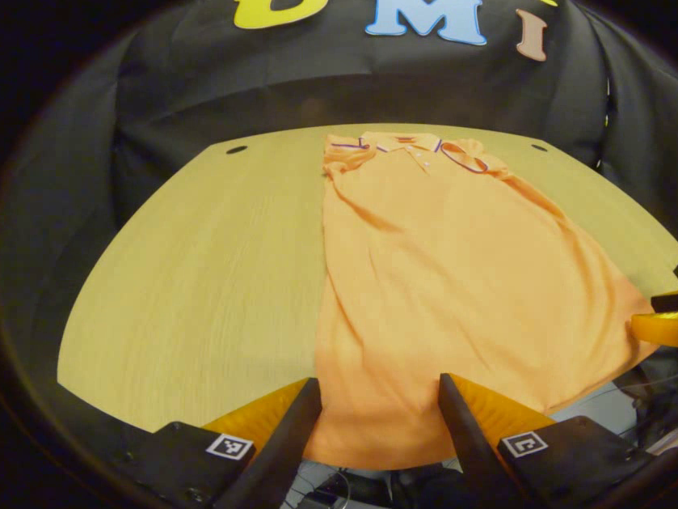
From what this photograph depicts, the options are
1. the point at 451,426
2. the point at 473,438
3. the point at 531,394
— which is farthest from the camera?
the point at 531,394

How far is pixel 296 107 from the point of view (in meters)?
0.664

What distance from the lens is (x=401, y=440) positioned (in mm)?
117

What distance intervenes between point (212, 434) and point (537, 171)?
63.9 cm

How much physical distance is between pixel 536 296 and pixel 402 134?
50.5 cm

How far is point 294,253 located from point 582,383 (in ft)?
0.992

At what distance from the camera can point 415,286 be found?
0.209m

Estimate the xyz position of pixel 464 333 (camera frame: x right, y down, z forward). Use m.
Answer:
(0.093, 0.068, 0.169)

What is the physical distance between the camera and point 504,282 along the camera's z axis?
200mm

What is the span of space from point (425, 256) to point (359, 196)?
13.8cm

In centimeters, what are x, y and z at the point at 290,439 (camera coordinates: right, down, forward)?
(-2.5, 8.7, 8.1)

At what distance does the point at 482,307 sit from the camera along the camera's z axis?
0.603 feet

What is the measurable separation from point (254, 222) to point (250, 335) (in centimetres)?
17.4

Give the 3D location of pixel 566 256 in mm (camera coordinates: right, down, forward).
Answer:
(252, -1, 207)

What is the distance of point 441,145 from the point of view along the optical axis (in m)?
0.459

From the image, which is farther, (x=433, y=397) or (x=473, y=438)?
(x=433, y=397)

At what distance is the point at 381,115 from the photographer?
2.224 ft

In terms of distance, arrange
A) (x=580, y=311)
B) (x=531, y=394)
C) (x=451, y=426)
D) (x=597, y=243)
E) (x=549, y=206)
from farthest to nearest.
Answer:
(x=549, y=206)
(x=597, y=243)
(x=580, y=311)
(x=531, y=394)
(x=451, y=426)

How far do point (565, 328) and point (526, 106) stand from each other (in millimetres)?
886

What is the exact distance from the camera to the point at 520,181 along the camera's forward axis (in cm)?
32.0

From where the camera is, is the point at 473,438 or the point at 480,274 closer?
the point at 473,438

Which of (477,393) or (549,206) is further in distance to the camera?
(549,206)

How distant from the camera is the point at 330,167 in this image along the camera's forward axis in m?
0.379
